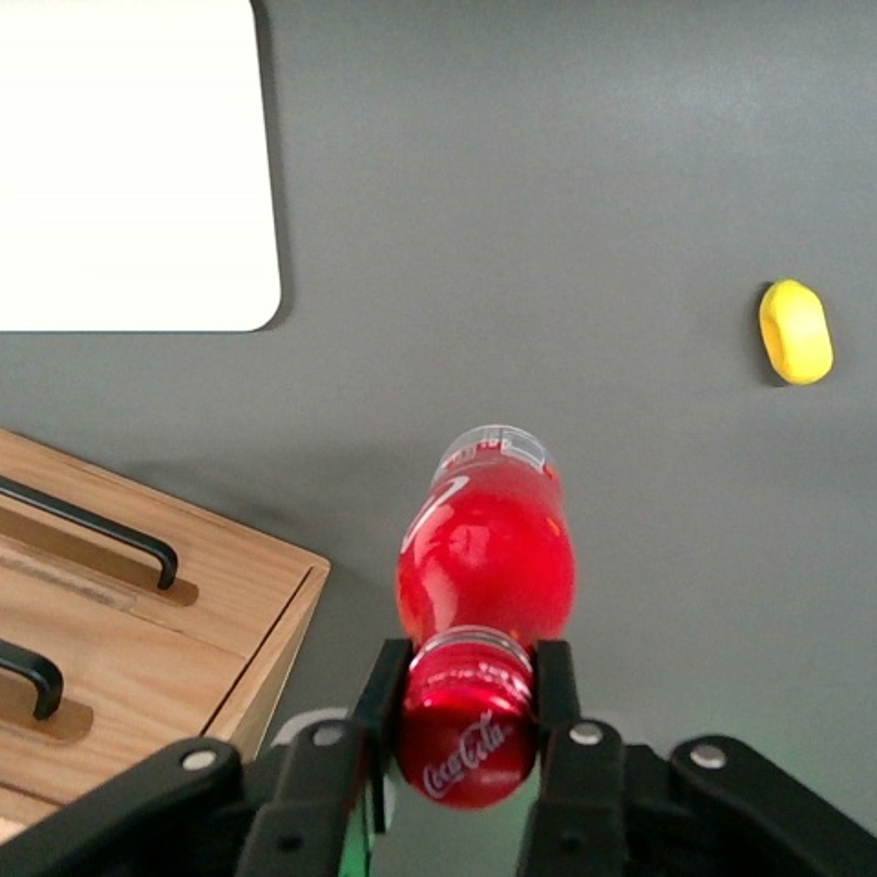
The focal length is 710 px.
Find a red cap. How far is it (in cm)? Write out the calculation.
Pixel: (466, 750)
Edge pixels: (466, 627), (466, 808)
Apparent size = 808 - 627 = 181 px
Actual size ≈ 3.3 cm
Depth = focal length × actual size / apparent size = 710 × 3.3 / 181 = 12.9 cm
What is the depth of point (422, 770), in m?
0.127
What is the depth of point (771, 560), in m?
0.653
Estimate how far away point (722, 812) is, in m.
0.093
